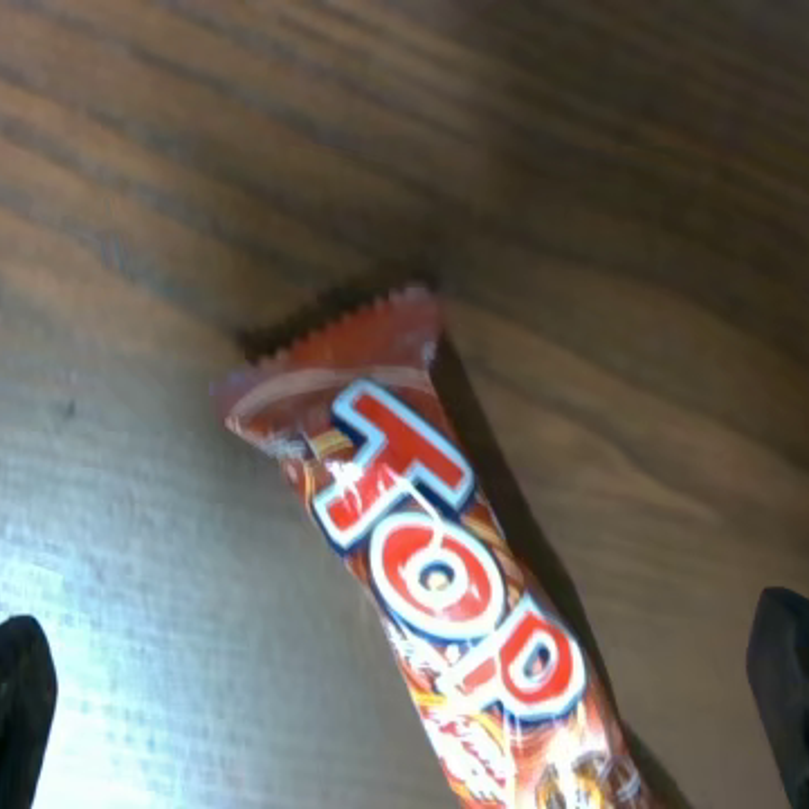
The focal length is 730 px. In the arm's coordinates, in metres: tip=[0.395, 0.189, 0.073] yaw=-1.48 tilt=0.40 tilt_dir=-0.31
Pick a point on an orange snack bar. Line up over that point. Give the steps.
Orange snack bar: pixel (443, 596)
Going straight down, the gripper lands at: (335, 550)
Gap right in the picture: about 0.023 m
Gap up in the picture: about -0.010 m
Picture right, in the arm's axes = (cos(yaw), sin(yaw)) = (cos(-1.48), sin(-1.48)) = (0.091, -0.996)
Picture up, in the arm's axes = (-sin(yaw), cos(yaw)) = (0.996, 0.091)
Move = gap right * picture right + gap up * picture up = 0.023 * (0.091, -0.996) + (-0.010) * (0.996, 0.091) = (-0.008, -0.024) m
Target = tip + move = (0.395, 0.189) + (-0.008, -0.024) = (0.387, 0.165) m
Distance to move = sqrt((-0.008)^2 + (-0.024)^2) = 0.025 m
Lined up to begin with (within 0.02 m)? 0.025 >= 0.02, so no
